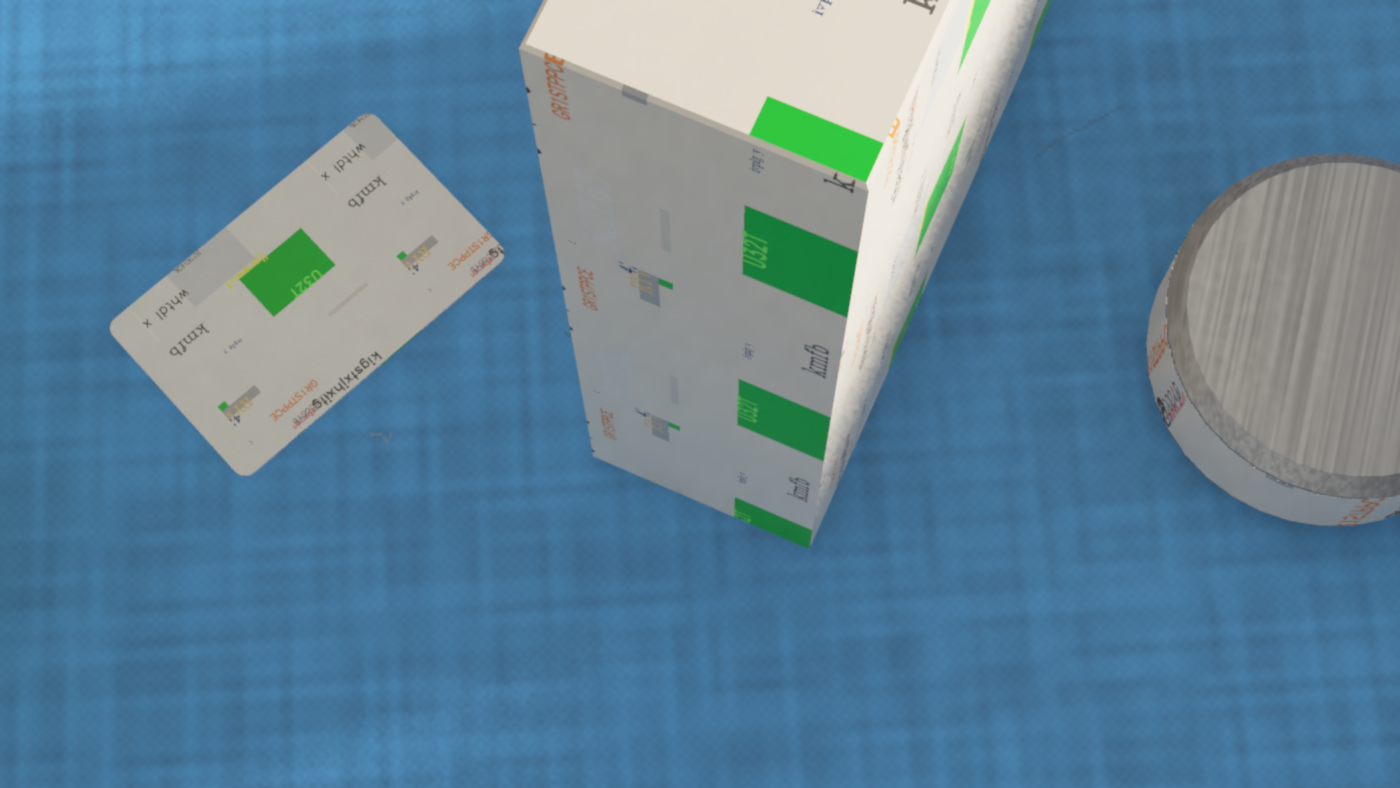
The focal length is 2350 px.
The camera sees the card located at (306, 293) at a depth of 58.4 centimetres.
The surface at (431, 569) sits 56.4 centimetres from the camera.
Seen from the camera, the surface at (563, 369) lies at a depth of 57.9 centimetres.
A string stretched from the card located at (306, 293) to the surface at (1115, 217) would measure 20.3 centimetres.
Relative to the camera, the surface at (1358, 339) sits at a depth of 54.3 centimetres.
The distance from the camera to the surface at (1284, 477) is 53.7 centimetres.
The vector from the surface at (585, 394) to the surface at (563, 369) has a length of 5.8 centimetres.
